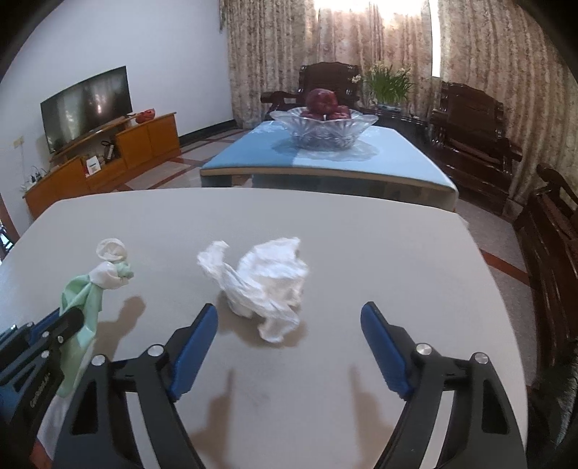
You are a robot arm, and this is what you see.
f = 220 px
How far does the blue-topped low table located at (325, 159) lie from the point of view of this shot? -> ~45.6 cm
how far apart the crumpled white tissue located at (267, 281) and the blue-topped low table located at (325, 159) -> ~38.8 cm
How far is the crumpled white tissue located at (267, 281) from me, looking through this camera? -> ~14.6 cm
Range to the spot at pixel (356, 199)? -> ~31.8 cm
